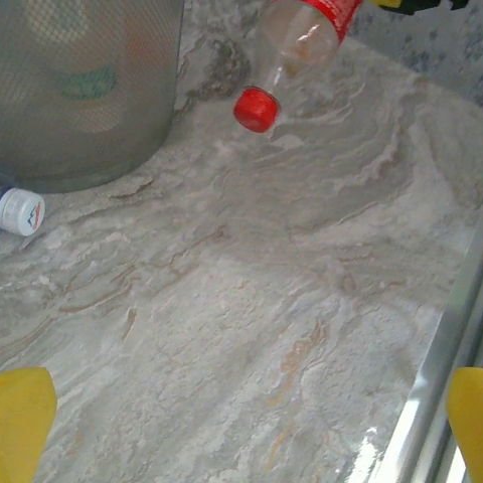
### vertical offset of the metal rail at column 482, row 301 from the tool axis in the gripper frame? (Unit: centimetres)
12cm down

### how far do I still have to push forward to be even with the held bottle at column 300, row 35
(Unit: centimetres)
~18cm

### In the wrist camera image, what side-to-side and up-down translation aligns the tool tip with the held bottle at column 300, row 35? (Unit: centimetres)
3cm right / 8cm up

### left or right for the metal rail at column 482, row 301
right

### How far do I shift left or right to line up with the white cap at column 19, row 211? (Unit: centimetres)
16cm left

